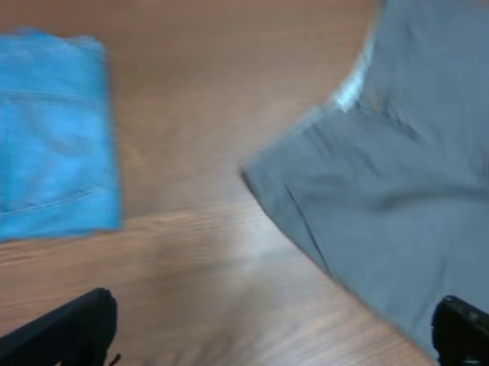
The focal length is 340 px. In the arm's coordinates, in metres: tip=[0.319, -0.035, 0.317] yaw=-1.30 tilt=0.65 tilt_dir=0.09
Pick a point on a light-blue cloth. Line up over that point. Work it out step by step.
Light-blue cloth: pixel (31, 175)
Going straight down, the gripper lands at: (239, 263)
Offset right in the image: about -0.234 m
Offset up in the image: about 0.096 m
Image right, in the arm's axes = (cos(yaw), sin(yaw)) = (cos(-1.30), sin(-1.30)) = (0.267, -0.964)
Image up, in the arm's axes = (-sin(yaw), cos(yaw)) = (0.964, 0.267)
Move = offset right * image right + offset up * image up = -0.234 * (0.267, -0.964) + 0.096 * (0.964, 0.267) = (0.030, 0.251) m
Goal = tip + move = (0.319, -0.035) + (0.030, 0.251) = (0.349, 0.216) m
Length of the move = sqrt(0.030^2 + 0.251^2) = 0.253 m
Lined up to begin with (within 0.02 m)? 0.253 >= 0.02, so no
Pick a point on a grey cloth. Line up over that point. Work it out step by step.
Grey cloth: pixel (434, 187)
Going straight down, the gripper lands at: (239, 263)
Offset right in the image: about 0.267 m
Offset up in the image: about 0.103 m
Image right, in the arm's axes = (cos(yaw), sin(yaw)) = (cos(-1.30), sin(-1.30)) = (0.267, -0.964)
Image up, in the arm's axes = (-sin(yaw), cos(yaw)) = (0.964, 0.267)
Move = offset right * image right + offset up * image up = 0.267 * (0.267, -0.964) + 0.103 * (0.964, 0.267) = (0.171, -0.230) m
Goal = tip + move = (0.319, -0.035) + (0.171, -0.230) = (0.490, -0.265) m
Length of the move = sqrt(0.171^2 + (-0.230)^2) = 0.287 m
Lined up to begin with (within 0.02 m)? 0.287 >= 0.02, so no
